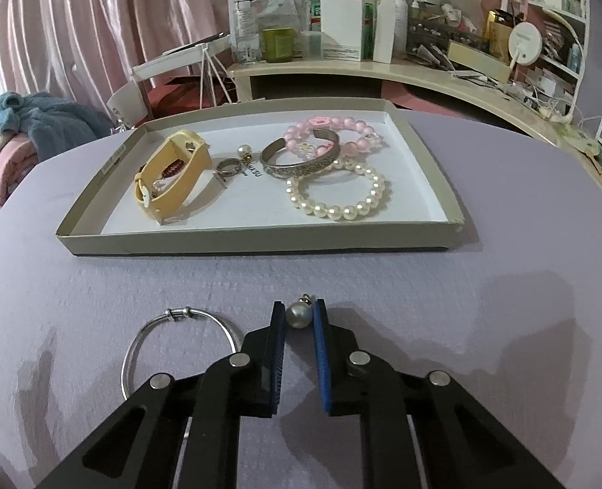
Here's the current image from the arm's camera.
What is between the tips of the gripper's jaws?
A small grey pearl-like bead
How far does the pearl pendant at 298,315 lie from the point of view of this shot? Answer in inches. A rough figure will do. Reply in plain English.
Roughly 5 inches.
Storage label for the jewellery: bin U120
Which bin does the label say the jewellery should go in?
Bin U120
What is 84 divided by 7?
12
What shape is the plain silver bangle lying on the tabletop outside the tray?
A round ring
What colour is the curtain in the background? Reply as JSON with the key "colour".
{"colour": "pink"}
